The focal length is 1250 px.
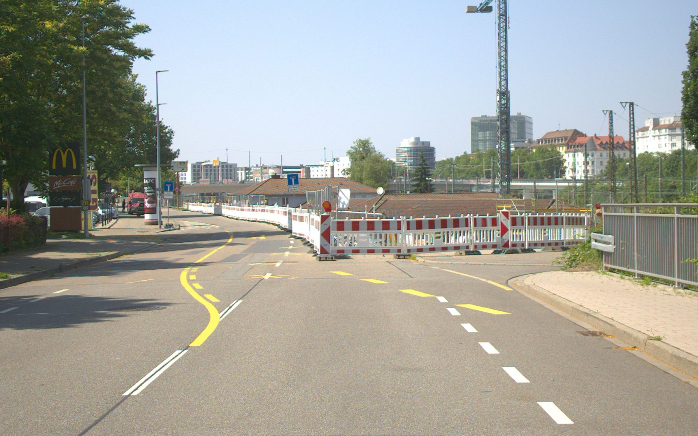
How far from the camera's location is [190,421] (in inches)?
346

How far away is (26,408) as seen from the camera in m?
9.43

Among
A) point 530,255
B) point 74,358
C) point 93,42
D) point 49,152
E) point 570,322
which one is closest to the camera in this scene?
point 74,358

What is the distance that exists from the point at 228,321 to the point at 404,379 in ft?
18.2

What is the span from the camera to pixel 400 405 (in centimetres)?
938

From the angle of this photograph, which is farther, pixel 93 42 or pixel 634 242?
pixel 93 42

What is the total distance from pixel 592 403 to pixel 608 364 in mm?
2308

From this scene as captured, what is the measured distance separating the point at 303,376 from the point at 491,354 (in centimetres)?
232

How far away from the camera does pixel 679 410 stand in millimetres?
9229

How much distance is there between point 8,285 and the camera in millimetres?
24005

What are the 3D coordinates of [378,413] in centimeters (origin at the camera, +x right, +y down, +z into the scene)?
(23, 143, 896)

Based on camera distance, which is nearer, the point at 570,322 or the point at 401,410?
the point at 401,410

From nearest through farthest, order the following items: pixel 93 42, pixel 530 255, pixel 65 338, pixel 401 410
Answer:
pixel 401 410 < pixel 65 338 < pixel 530 255 < pixel 93 42

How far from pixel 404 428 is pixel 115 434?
1940 millimetres

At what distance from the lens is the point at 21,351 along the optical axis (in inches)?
519

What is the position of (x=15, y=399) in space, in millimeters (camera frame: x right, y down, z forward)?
(-2598, 1454, 9786)

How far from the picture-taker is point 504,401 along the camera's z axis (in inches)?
376

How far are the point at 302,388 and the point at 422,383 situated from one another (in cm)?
104

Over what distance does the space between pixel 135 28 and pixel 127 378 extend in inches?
2003

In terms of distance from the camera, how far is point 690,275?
19.1 meters

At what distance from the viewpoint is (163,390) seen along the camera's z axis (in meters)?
10.2

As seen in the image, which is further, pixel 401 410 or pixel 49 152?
pixel 49 152

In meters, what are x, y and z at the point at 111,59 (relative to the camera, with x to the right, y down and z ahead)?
(-11.26, -7.33, 59.48)
